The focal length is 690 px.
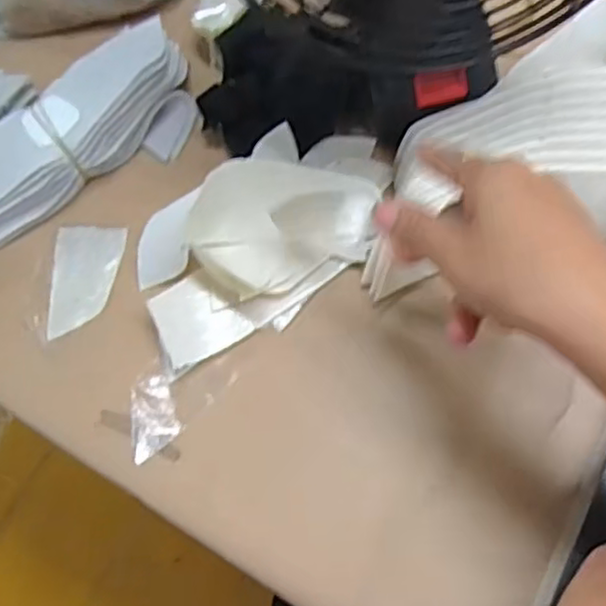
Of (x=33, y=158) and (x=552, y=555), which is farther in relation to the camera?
(x=33, y=158)

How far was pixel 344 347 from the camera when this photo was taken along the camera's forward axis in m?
0.413

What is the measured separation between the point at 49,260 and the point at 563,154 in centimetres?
32.6

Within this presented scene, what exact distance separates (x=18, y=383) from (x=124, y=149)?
167 mm

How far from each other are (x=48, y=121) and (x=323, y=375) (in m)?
0.237

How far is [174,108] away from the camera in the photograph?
0.476 m

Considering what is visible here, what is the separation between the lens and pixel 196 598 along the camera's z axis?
1.085 metres

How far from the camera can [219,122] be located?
1.495ft

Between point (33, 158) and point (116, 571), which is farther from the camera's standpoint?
point (116, 571)

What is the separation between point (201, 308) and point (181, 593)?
2.688 ft

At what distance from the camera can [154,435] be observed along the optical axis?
1.328 feet

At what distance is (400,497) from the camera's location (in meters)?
0.386

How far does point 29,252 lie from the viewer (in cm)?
46.6

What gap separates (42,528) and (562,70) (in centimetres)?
106.6

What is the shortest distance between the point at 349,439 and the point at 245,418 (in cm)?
6.2

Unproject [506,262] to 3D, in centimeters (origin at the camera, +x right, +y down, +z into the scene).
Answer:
(7.7, -1.5, 26.0)

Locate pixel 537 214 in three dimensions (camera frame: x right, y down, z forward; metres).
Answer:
(0.090, -0.034, 0.264)

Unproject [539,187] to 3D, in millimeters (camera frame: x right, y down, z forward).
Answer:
(95, -46, 276)

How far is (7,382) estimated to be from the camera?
1.409 ft

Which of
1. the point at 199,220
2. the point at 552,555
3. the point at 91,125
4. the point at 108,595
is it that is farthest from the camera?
the point at 108,595

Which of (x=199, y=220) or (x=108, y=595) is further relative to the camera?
(x=108, y=595)

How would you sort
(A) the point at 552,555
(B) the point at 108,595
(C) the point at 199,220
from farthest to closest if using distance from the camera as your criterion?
(B) the point at 108,595, (C) the point at 199,220, (A) the point at 552,555

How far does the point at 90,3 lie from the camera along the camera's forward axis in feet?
1.630
